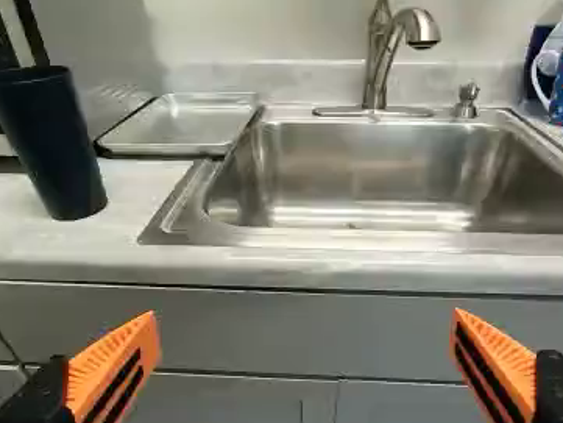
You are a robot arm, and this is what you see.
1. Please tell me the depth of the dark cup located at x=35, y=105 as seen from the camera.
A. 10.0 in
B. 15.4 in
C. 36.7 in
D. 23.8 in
B
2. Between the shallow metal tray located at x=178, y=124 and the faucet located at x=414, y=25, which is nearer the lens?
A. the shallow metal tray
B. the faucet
B
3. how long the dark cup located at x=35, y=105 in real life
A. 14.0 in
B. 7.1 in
B
